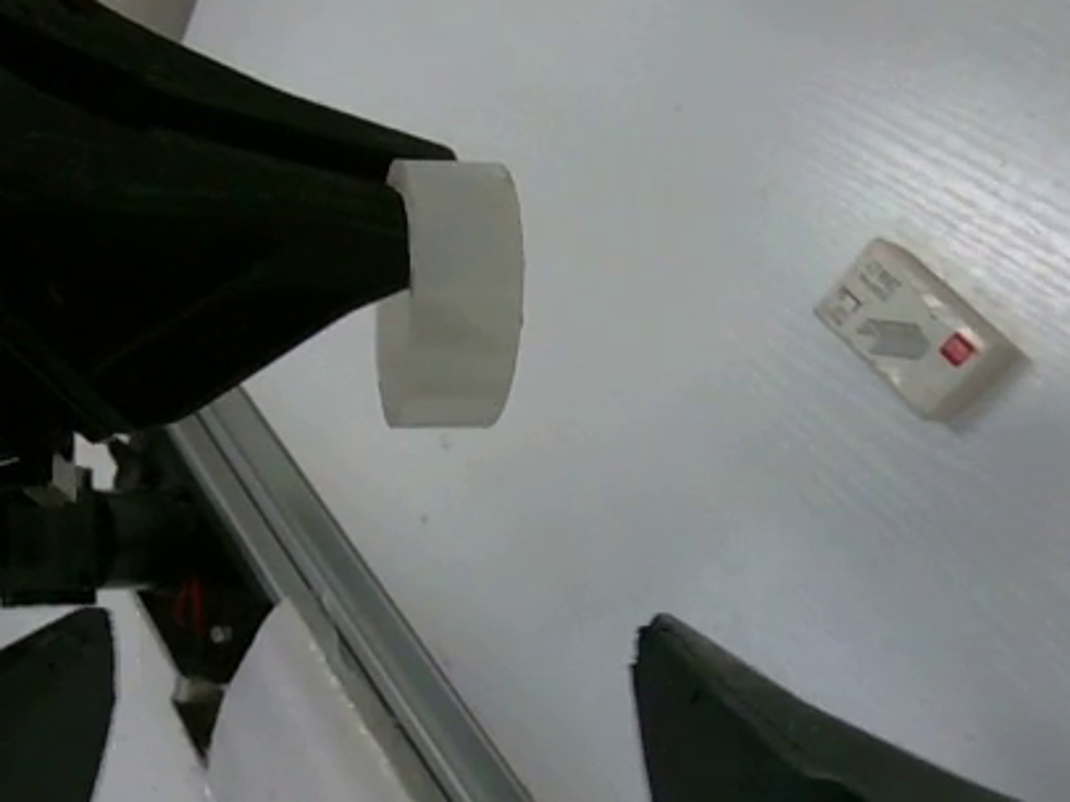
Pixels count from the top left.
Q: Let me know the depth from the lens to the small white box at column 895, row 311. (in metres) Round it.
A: 0.32 m.
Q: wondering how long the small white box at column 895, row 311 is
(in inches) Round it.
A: 2 in.
